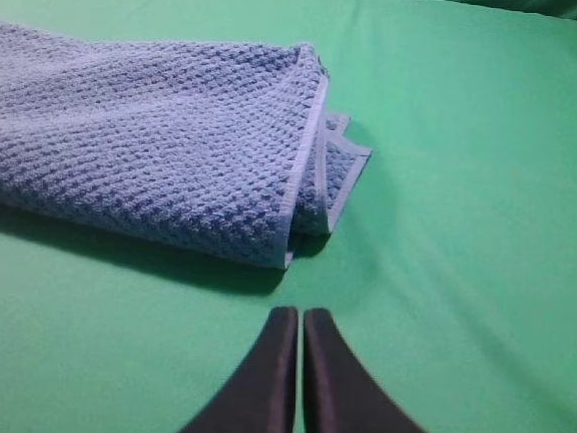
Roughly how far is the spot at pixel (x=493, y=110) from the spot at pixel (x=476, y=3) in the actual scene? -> 29.8 centimeters
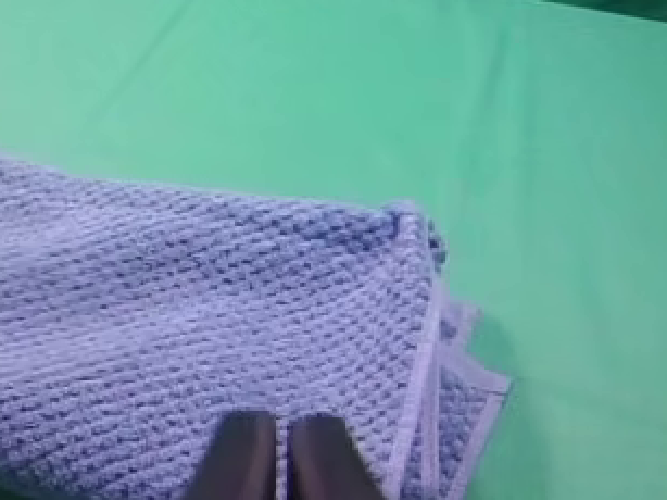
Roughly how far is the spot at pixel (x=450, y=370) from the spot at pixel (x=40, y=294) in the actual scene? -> 20.2 centimeters
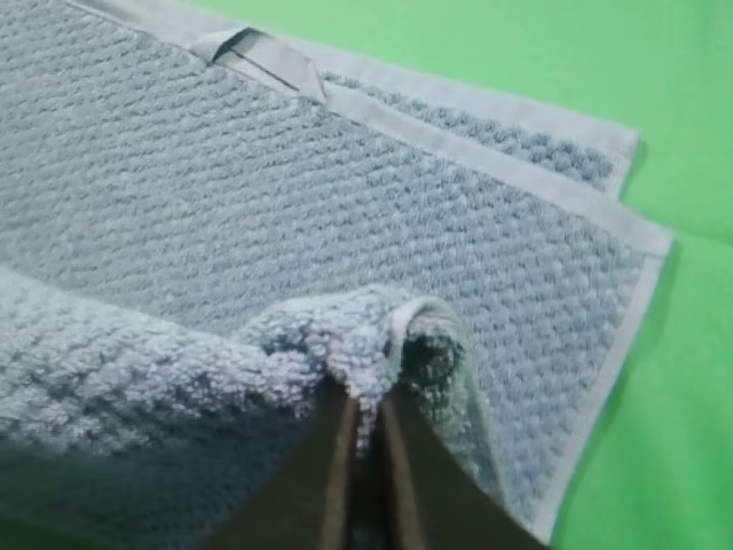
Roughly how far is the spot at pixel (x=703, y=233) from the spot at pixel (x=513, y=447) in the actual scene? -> 12.3 centimeters
